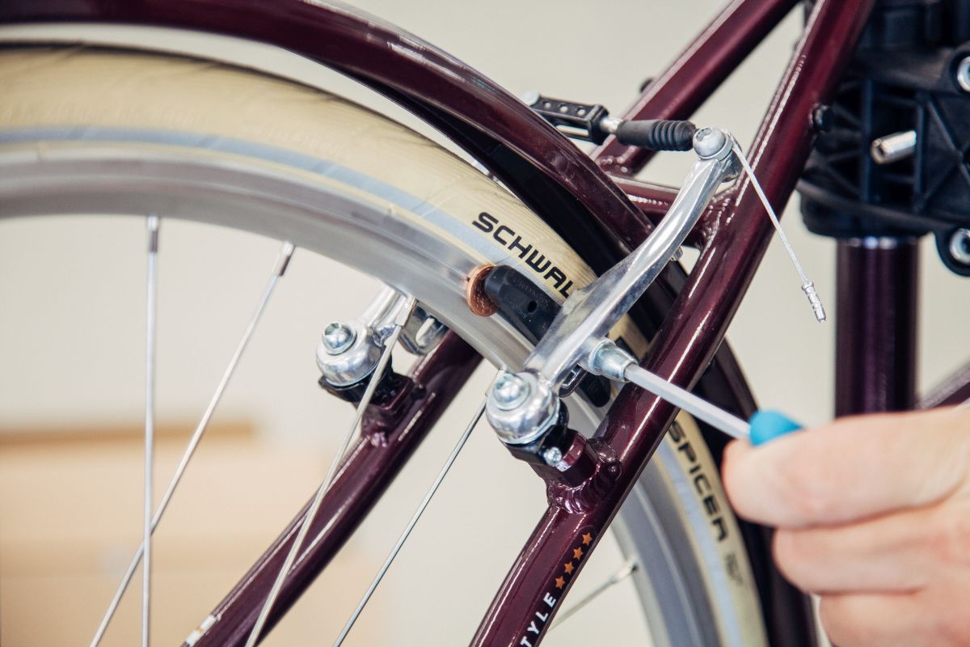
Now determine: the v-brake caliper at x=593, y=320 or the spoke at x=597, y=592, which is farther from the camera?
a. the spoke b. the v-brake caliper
a
